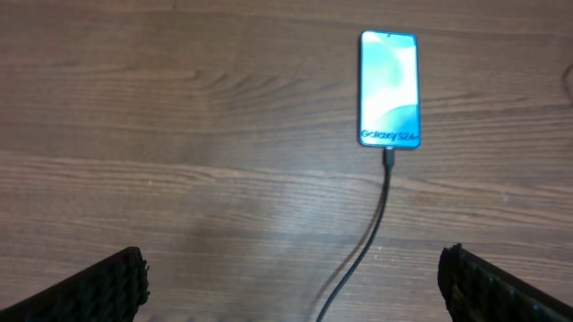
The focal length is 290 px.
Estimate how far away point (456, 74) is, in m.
0.388
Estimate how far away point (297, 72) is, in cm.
37.5
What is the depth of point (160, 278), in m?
0.311
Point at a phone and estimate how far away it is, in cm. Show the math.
Position in the image: (390, 129)
Opposite edges: (360, 89), (418, 89)
Size in pixels = 418 − 360 = 58 px
Actual size ≈ 7.6 cm
Distance = focal length × actual size ÷ size in pixels = 290 × 7.6 ÷ 58 = 38.0 cm
